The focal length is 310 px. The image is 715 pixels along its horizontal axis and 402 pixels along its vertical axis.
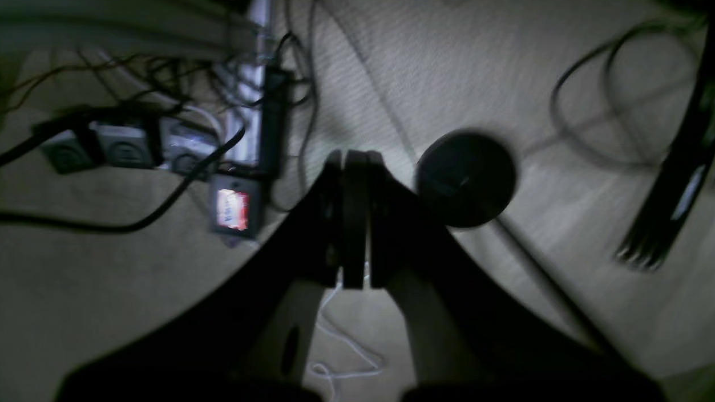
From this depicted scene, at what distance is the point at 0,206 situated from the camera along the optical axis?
72.5 cm

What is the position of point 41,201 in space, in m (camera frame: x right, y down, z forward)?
(-0.732, 0.001, 0.720)

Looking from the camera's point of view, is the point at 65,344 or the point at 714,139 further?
the point at 65,344

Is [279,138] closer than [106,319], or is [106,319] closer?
[279,138]

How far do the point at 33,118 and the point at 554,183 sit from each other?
43.40 inches

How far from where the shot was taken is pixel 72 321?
2.832 feet

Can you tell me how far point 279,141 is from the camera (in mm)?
599

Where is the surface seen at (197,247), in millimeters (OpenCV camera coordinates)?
(-389, 114, 763)

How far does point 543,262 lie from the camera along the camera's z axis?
0.76 metres

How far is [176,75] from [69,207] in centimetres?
43.9

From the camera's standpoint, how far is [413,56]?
0.58 metres

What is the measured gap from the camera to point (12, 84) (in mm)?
607

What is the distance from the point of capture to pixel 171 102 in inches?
23.89

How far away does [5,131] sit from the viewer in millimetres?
648

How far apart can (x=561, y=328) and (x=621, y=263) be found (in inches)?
9.15

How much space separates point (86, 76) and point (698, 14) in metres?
1.14
